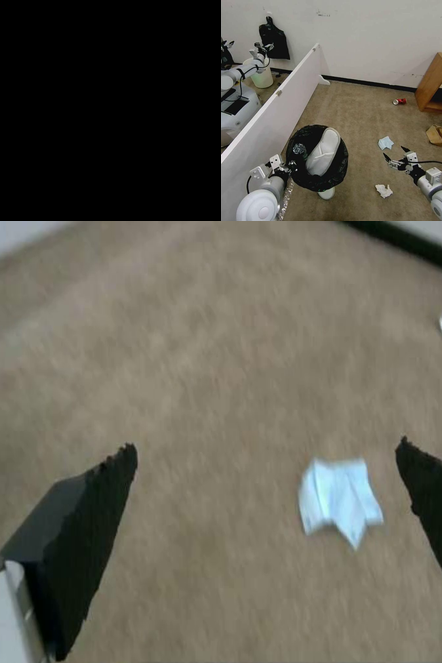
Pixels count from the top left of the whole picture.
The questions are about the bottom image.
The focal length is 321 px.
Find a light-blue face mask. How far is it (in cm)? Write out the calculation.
Location: (340, 499)
Endpoints: (298, 504), (378, 503)
Span in pixels = sqrt((378 - 298)**2 + (504 - 503)**2) = 80 px
Physical span ~ 12.3 cm
Distance from the camera = focal length * physical span / span in pixels = 321 * 12.3 / 80 = 49.4 cm
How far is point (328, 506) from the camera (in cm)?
45.5
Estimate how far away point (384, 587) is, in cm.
42.0
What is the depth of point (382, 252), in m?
0.934
